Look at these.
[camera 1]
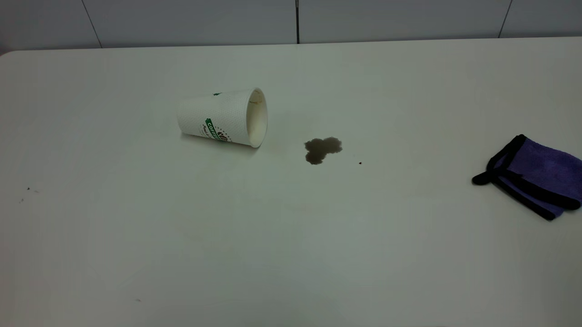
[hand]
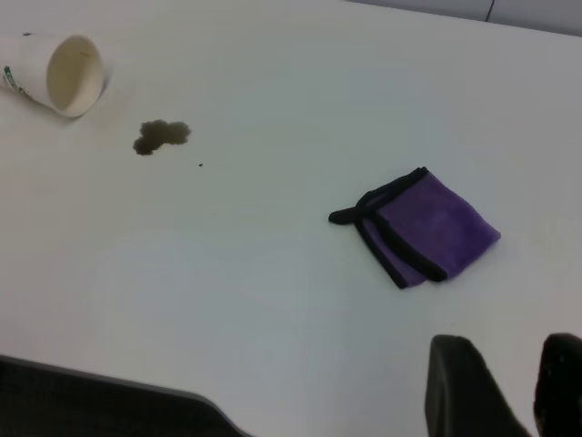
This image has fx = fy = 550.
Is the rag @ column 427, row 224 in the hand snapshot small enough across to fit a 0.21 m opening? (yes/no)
yes
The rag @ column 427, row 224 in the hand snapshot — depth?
0.550 m
